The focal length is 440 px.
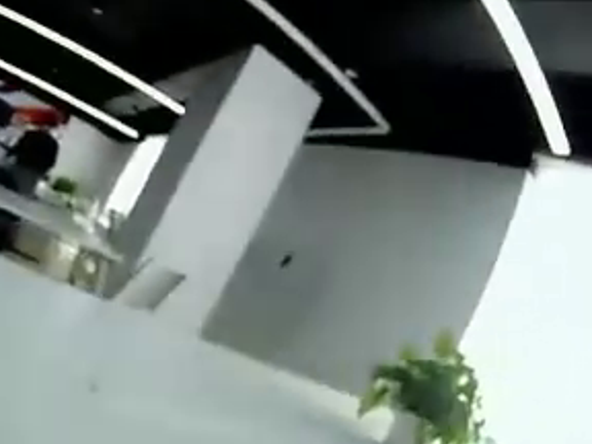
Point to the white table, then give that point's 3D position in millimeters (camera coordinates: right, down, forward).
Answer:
(25,397), at (-291, 190, 382)

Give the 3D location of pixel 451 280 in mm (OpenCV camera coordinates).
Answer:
(1088, 357, 2875)

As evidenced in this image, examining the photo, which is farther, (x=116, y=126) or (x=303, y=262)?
(x=116, y=126)

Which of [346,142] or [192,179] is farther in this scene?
[346,142]

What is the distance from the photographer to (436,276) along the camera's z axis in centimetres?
296.0

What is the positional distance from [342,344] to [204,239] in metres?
1.261

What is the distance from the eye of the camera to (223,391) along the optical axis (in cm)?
85.8

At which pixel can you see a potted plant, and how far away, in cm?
(426,397), 106.9 cm

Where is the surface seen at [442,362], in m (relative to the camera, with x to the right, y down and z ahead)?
(0.427, 0.365, 1.129)

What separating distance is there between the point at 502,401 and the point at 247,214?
7.212 feet

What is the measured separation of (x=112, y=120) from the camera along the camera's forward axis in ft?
16.546

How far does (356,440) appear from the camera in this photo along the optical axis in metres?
1.031

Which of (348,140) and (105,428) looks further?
(348,140)

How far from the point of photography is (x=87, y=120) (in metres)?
4.903

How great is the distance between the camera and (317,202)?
4.066 meters

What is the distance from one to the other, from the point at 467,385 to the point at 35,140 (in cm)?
412.2

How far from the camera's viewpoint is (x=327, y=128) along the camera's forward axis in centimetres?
435.4

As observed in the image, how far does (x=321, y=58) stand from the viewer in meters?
3.062

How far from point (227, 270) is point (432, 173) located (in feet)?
6.098
